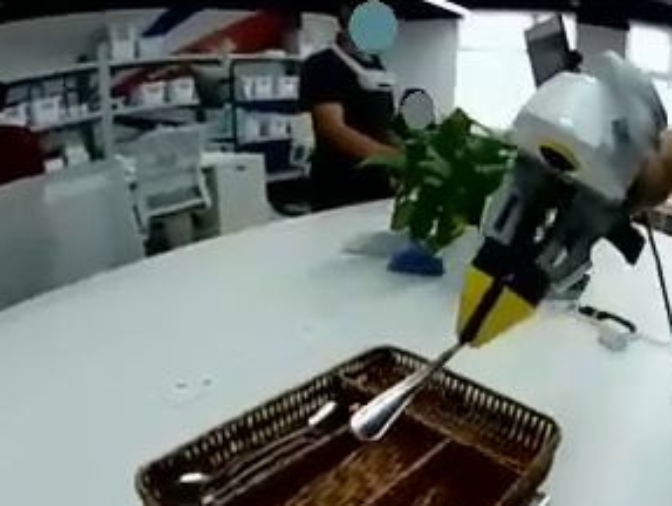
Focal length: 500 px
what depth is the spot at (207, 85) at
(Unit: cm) It's 374.7 cm away.
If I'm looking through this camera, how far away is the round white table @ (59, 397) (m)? I'd estimate 0.573 m.
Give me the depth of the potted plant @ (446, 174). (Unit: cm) 85.3 cm, roughly.
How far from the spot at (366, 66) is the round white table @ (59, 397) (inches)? Roughly 58.1 in in a straight line.
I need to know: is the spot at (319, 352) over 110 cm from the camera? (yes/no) no
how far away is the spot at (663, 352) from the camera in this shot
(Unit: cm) I'd estimate 71.7 cm.
